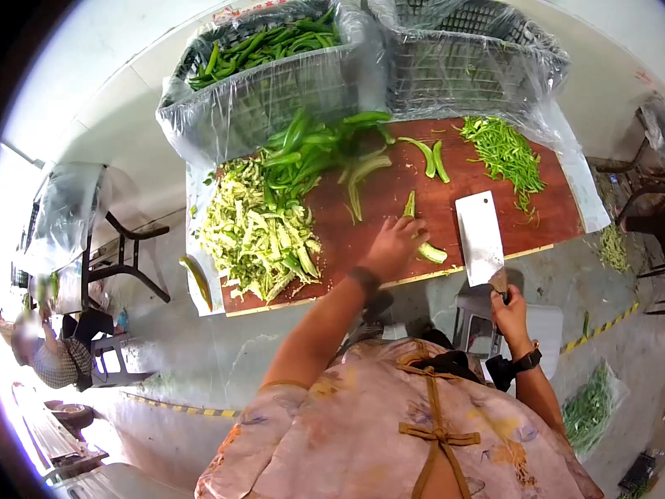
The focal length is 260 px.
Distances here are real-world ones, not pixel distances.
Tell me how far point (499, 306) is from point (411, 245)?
7.93 inches

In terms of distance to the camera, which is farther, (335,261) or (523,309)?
(335,261)

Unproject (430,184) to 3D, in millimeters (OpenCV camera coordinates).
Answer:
(222, -154, 548)

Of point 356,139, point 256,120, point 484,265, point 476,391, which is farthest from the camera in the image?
point 356,139

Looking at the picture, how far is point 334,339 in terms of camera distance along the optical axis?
360 mm

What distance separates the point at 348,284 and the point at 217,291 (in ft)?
1.173

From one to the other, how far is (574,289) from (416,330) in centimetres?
105.0

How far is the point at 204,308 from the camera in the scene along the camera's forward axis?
1.902 ft

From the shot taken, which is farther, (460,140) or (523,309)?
(460,140)

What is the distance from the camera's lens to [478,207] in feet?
1.452

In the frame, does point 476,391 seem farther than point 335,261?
No

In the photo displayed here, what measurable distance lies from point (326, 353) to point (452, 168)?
1.625ft

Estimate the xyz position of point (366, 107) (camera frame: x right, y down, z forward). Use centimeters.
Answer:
(7.6, -36.6, 58.0)

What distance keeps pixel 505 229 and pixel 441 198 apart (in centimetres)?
17.3

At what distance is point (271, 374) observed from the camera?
284 mm

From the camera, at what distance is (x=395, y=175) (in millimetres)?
558

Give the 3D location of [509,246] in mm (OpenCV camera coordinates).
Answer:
(417, -13, 503)

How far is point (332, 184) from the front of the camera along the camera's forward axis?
57.9 cm

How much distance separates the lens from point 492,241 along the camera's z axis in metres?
0.418

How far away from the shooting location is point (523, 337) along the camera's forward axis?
0.333 meters

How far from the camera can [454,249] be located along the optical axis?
1.744 feet

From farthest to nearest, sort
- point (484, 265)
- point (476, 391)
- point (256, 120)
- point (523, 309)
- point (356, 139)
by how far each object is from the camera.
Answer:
point (356, 139), point (256, 120), point (484, 265), point (523, 309), point (476, 391)

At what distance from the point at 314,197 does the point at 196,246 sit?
334mm
